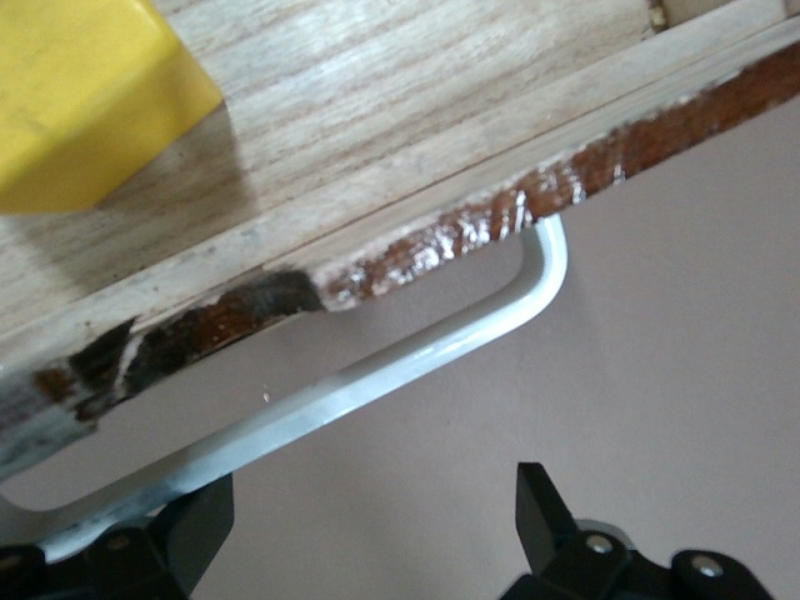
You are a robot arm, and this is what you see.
left or right the yellow block ... left
